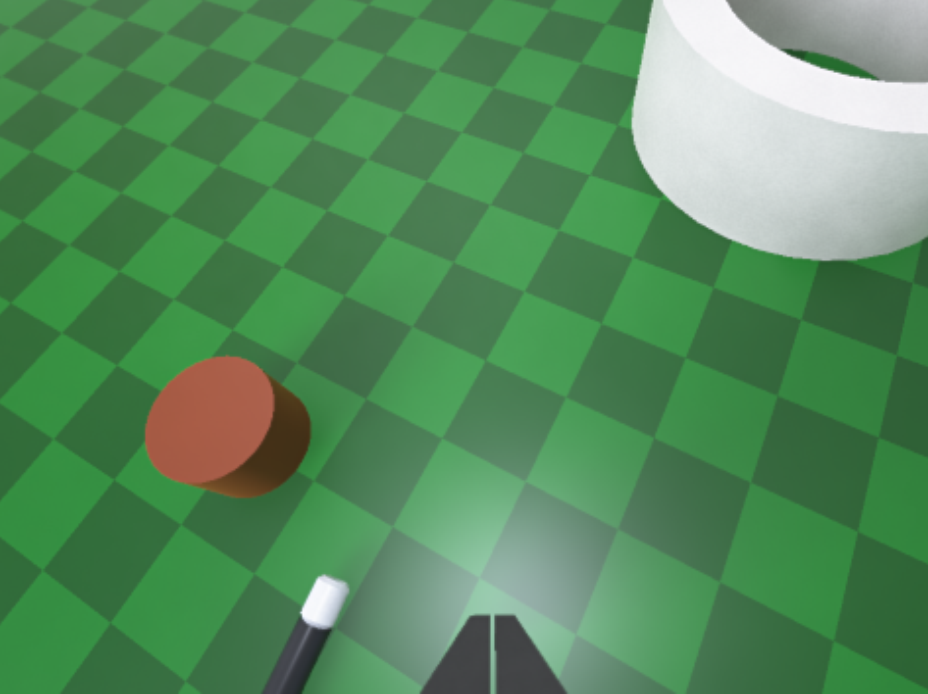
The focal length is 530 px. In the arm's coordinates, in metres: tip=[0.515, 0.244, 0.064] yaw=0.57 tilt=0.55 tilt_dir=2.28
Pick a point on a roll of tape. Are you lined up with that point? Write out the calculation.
Roll of tape: pixel (807, 126)
Going straight down, the gripper lands at: (493, 625)
Error right in the picture ≈ 0.074 m
Error up in the picture ≈ 0.097 m
Picture right, in the arm's axes = (cos(yaw), sin(yaw)) = (cos(0.57), sin(0.57)) = (0.842, 0.540)
Picture up, in the arm's axes = (-sin(yaw), cos(yaw)) = (-0.540, 0.842)
Move = error right × picture right + error up × picture up = 0.074 × (0.842, 0.540) + 0.097 × (-0.540, 0.842) = (0.010, 0.122) m
New position = tip + move = (0.515, 0.244) + (0.010, 0.122) = (0.525, 0.366) m
Length of the move = √(0.010² + 0.122²) = 0.122 m
Lined up (within 0.02 m)? 0.122 ≥ 0.02, so no
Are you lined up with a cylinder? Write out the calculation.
Cylinder: pixel (228, 428)
Going straight down, the gripper lands at: (493, 625)
Error right in the picture ≈ -0.057 m
Error up in the picture ≈ 0.040 m
Picture right, in the arm's axes = (cos(yaw), sin(yaw)) = (cos(0.57), sin(0.57)) = (0.842, 0.540)
Picture up, in the arm's axes = (-sin(yaw), cos(yaw)) = (-0.540, 0.842)
Move = error right × picture right + error up × picture up = -0.057 × (0.842, 0.540) + 0.040 × (-0.540, 0.842) = (-0.070, 0.003) m
New position = tip + move = (0.515, 0.244) + (-0.070, 0.003) = (0.445, 0.247) m
Length of the move = √((-0.070)² + 0.003²) = 0.070 m
Lined up (within 0.02 m)? 0.070 ≥ 0.02, so no
